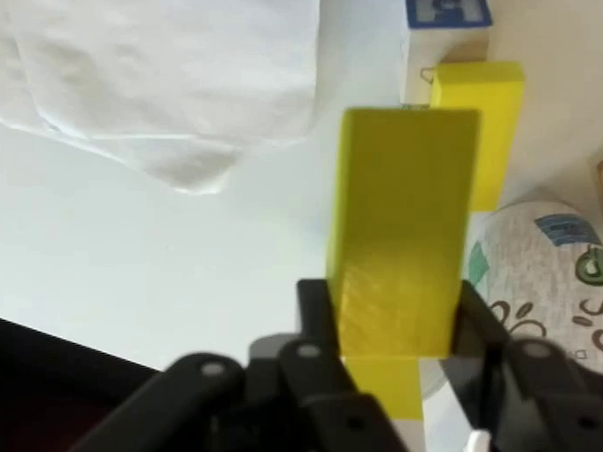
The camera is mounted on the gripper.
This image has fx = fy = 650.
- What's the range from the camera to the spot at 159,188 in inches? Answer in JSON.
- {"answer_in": 12.8}
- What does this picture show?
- It shows a close view of a black gripper grasping a yellow block over a light surface with a few other items around it.
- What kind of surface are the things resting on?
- A smooth white surface
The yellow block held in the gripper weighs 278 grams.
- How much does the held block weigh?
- The held block weighs 278 grams.
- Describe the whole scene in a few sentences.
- A black gripper holds a yellow block above a pale surface. A crumpled white paper or cloth item lies at the upper left, and more yellow pieces and a small white and blue item are near the block. On the right is a pale round object printed with coffee beans and other designs, and the lower left corner is dark.
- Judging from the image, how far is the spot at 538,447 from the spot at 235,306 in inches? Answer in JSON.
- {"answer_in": 11.5}
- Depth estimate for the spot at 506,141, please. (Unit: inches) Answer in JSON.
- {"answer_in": 9.3}
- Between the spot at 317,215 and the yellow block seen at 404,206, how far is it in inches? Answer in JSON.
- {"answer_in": 7.1}
